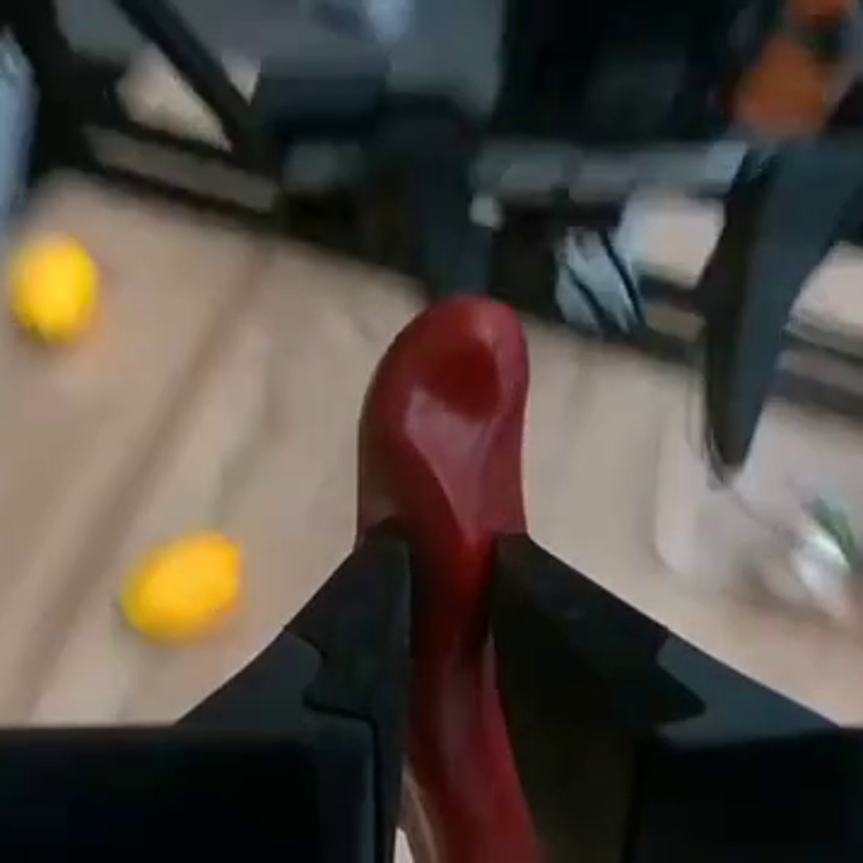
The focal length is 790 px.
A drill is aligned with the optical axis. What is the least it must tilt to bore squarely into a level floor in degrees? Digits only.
33
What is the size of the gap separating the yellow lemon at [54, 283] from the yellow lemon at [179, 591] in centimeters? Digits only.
17.9
